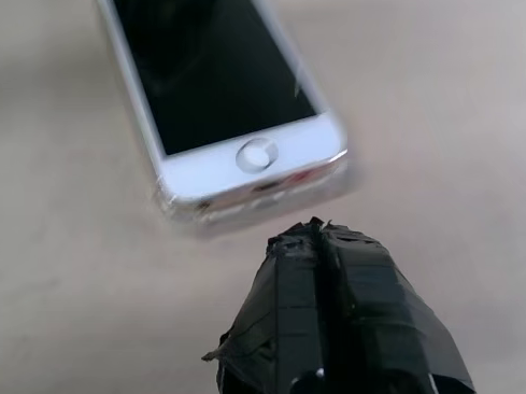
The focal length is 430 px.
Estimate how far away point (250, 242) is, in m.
0.122
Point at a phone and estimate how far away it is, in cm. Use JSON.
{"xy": [241, 132], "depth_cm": 13.0}
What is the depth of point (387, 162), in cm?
13.8
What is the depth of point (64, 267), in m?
0.117
